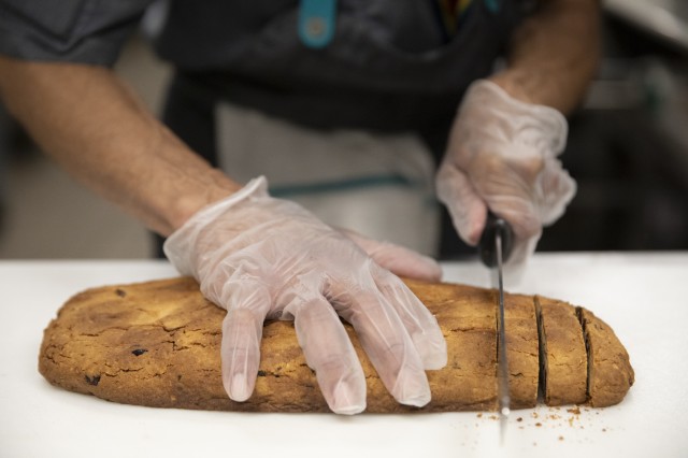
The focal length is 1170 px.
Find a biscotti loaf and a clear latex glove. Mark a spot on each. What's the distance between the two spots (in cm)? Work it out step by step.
Biscotti loaf: at (189, 339), depth ≈ 68.0 cm
Clear latex glove: at (309, 294), depth ≈ 68.0 cm
Difference across the image ≈ 7.4 cm
Depth difference = 68.0 − 68.0 = 0.0 cm
Distance = √(difference across the image² + depth difference²) = √(7.4² + 0.0²) = 7.4 cm
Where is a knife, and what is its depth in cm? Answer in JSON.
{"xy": [496, 259], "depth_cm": 77.6}
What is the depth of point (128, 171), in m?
0.776
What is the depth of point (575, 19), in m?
0.929
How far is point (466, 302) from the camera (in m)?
0.709
